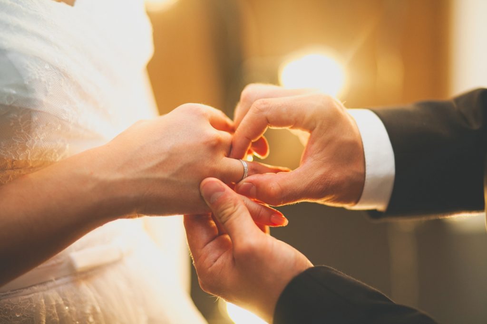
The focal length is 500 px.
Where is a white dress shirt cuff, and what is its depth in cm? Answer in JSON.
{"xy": [374, 161], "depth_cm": 41.8}
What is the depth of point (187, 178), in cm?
36.2
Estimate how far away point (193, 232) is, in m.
0.369
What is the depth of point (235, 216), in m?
0.332
